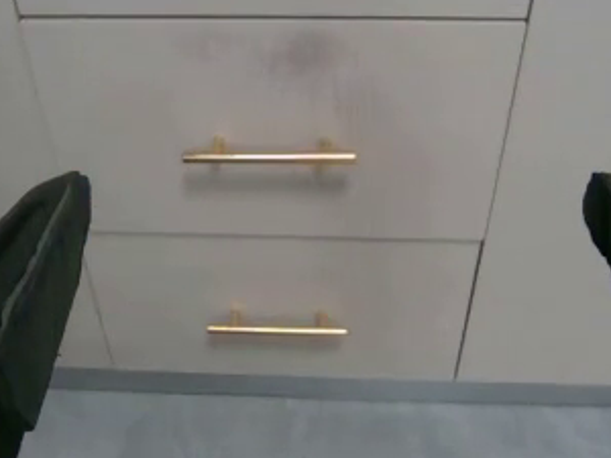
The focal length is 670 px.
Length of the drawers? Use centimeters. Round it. 40
